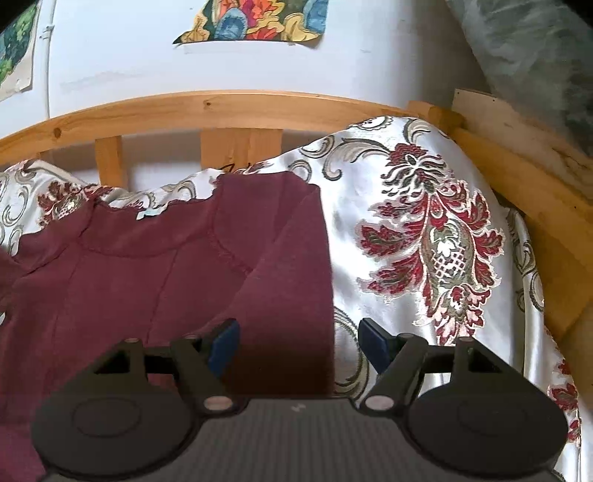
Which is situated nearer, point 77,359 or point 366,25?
point 77,359

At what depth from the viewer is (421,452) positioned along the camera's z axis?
38 millimetres

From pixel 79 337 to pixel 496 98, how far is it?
21.78 inches

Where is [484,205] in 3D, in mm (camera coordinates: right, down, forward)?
(182, -52, 224)

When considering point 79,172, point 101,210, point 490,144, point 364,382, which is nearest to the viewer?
point 364,382

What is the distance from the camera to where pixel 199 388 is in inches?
2.39

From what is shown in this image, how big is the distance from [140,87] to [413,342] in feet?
1.63

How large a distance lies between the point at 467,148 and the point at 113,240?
0.47m

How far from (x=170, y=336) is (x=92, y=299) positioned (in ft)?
0.32

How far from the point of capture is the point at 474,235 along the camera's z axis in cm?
21.0

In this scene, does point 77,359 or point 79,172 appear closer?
point 77,359

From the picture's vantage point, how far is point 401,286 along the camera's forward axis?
0.18m

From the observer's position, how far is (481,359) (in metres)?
0.07

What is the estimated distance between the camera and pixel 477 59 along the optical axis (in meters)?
0.24

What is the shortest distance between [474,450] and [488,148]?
1.209 ft

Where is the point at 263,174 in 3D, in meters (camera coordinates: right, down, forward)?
(-0.039, -0.090, 0.283)

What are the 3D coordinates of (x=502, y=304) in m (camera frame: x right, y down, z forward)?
(0.181, 0.042, 0.194)

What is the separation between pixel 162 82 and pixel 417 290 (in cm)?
45.6

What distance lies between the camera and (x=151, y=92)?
339 millimetres

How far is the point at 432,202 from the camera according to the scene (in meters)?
0.21

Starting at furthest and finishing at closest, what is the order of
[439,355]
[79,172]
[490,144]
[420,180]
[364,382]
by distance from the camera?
[79,172]
[490,144]
[420,180]
[364,382]
[439,355]

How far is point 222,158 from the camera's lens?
1.200ft

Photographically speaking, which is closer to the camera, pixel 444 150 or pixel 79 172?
pixel 444 150
